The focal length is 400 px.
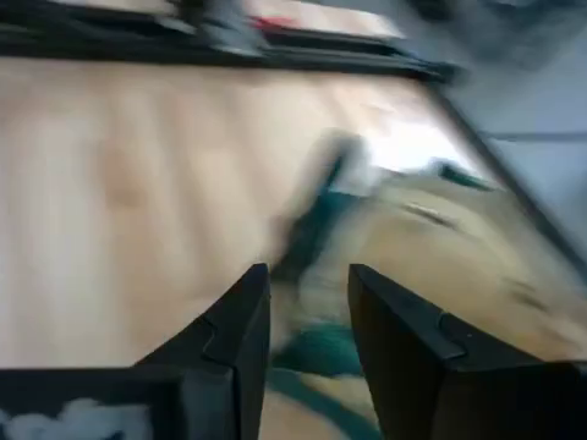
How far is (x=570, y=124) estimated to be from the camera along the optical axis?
9.551ft

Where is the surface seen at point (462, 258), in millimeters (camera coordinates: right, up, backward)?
(114, -26, -272)

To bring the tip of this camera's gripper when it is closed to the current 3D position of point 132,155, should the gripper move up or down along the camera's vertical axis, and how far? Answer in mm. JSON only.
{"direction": "up", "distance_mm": 75}

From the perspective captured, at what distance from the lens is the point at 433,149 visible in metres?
0.53

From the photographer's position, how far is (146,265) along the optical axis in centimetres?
29.7

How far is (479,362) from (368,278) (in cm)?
3.9

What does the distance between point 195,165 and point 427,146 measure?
317mm

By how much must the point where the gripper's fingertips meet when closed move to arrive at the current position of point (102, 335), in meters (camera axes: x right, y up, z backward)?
(-0.133, -0.058, -0.148)

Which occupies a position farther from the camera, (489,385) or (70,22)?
(70,22)

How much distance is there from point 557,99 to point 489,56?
2.066 ft

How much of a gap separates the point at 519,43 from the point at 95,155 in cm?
347.4

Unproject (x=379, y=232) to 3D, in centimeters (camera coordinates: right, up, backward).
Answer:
(5.9, -0.9, -27.6)

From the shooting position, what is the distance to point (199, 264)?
31.4cm

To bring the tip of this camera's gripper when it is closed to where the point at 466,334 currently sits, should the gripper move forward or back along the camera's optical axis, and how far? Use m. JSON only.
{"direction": "back", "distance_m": 0.041}

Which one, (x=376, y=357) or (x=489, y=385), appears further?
(x=376, y=357)

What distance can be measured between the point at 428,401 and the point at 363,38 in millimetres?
636

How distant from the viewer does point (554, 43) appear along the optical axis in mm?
3110

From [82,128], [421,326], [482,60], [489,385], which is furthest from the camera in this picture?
[482,60]

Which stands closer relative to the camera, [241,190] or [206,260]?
[206,260]

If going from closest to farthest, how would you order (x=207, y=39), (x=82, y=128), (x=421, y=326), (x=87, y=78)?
(x=421, y=326) < (x=82, y=128) < (x=87, y=78) < (x=207, y=39)

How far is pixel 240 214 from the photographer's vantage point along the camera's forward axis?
357 millimetres

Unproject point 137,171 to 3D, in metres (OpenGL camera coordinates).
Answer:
(-0.137, 0.042, -0.344)

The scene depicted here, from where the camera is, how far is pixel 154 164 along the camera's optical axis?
13.97 inches

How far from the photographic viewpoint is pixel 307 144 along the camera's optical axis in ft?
1.47

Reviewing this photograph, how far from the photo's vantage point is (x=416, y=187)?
249mm

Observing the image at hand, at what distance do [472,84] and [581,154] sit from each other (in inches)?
33.62

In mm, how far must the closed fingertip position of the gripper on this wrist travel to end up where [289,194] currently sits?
286
